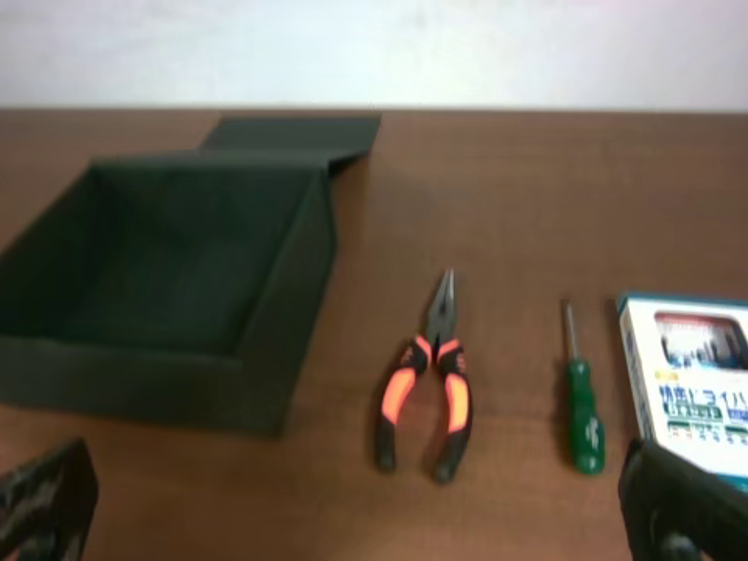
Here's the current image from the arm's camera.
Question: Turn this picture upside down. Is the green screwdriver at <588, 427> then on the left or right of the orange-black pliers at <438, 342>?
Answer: left

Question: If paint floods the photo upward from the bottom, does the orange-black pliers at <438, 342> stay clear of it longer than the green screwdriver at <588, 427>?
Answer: yes

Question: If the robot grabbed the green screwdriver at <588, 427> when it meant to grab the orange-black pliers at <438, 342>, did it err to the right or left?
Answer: right

